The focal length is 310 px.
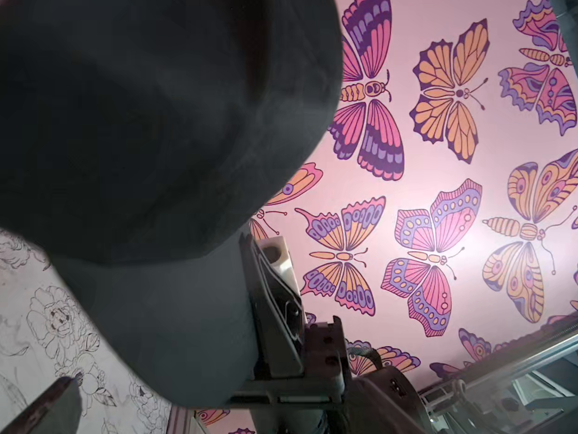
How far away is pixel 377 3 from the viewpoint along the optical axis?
1.904 feet

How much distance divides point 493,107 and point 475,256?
0.259 m

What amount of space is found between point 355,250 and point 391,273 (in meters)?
0.087

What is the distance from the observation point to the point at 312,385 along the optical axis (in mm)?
192

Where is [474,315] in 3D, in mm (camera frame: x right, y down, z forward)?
(357, 186, 731)

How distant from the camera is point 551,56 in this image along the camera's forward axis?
665mm

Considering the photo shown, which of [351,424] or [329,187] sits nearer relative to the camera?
[351,424]

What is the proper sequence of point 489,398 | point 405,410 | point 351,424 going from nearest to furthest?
point 351,424
point 405,410
point 489,398

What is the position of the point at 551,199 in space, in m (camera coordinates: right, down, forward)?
(0.471, -0.029, 0.715)

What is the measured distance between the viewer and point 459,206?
682mm

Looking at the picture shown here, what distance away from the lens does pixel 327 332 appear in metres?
0.227

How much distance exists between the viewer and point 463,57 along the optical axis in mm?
631

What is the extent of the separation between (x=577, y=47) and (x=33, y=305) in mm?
955

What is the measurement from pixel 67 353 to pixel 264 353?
1.132ft

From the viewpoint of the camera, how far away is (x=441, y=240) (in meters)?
0.688

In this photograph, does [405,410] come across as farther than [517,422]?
No

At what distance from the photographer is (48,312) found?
0.363m

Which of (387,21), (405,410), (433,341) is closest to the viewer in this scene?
(405,410)

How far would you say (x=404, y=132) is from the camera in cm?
63.3

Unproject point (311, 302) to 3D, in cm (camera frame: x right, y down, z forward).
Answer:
(3.7, 16.3, 65.8)

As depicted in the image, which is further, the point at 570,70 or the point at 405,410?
the point at 570,70

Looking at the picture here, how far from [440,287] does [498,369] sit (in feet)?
0.548

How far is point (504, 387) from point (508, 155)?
1.312 ft
